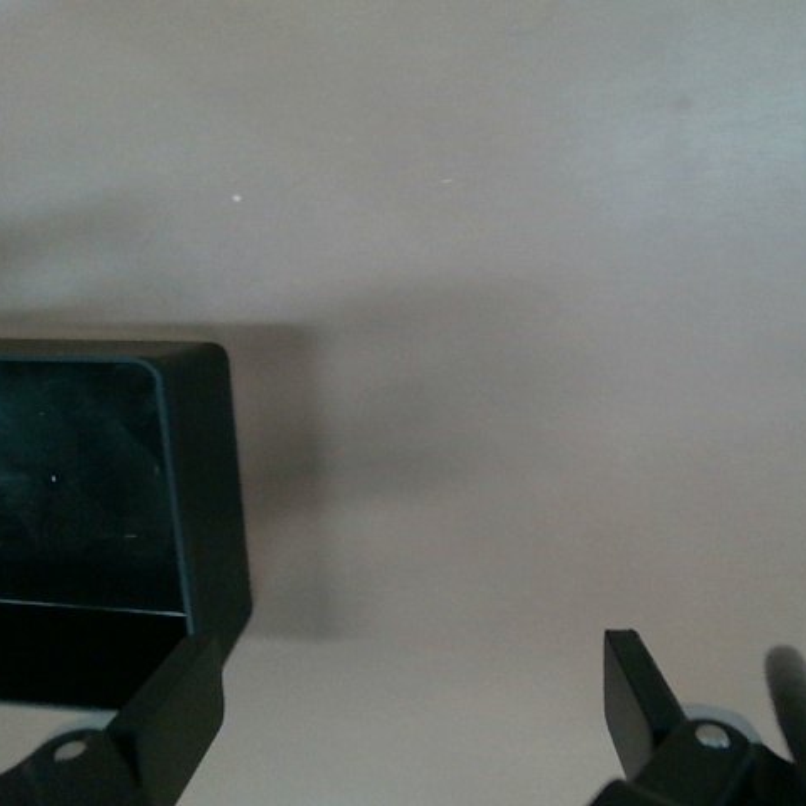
<question>The black box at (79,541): still ahead of the fingertips after they advance 60 centimetres in the direction they face?</question>
<answer>No.</answer>
<question>left shift needed to align gripper with the black box?</question>
<answer>Yes.</answer>
